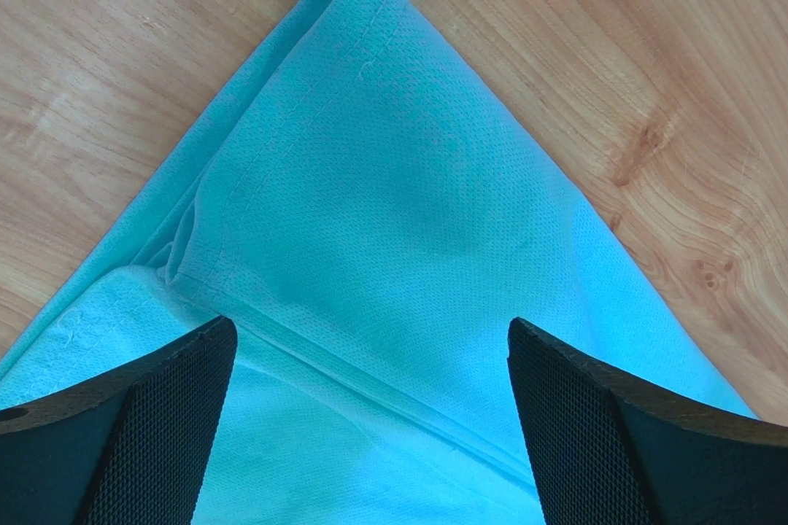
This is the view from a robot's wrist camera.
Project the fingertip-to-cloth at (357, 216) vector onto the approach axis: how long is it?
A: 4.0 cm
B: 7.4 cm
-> A: 4.0 cm
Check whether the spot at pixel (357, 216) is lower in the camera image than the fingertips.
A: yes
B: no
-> B: no
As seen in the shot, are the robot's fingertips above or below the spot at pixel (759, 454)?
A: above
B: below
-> A: above
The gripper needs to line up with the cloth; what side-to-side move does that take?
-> left 0.5 cm
